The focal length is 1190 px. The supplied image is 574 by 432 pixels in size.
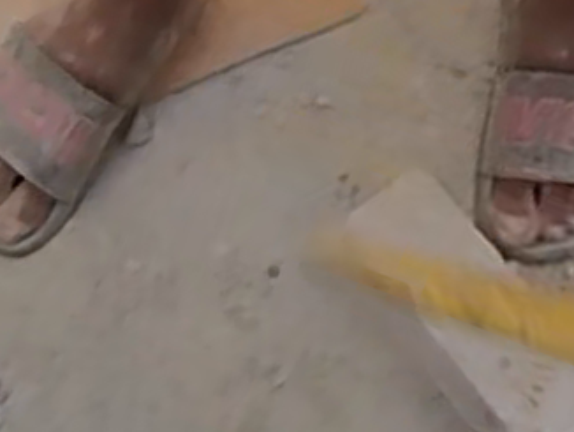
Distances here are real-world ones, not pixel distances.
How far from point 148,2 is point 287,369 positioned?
0.28m

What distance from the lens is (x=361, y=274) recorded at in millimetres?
881

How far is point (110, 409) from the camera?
32.10 inches

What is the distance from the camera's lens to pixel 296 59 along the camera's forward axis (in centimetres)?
94.6

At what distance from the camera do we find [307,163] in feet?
2.97

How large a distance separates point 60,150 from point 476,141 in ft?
1.06

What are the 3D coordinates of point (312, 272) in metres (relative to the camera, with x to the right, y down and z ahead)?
(0.018, 0.041, 0.877)

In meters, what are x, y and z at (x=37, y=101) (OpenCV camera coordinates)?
(-0.174, -0.081, 0.818)

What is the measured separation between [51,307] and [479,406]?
0.30 meters

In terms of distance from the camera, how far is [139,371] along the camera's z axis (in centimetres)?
83.2

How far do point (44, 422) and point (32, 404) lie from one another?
0.01 metres

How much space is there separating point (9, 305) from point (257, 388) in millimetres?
186

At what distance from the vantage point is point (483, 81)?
3.126 feet

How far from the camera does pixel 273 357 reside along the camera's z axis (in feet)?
2.80

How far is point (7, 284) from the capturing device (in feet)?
2.74

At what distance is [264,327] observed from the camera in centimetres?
86.0

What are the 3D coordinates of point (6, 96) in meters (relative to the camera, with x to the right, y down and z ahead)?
(-0.199, -0.085, 0.826)

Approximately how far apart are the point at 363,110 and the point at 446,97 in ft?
0.22
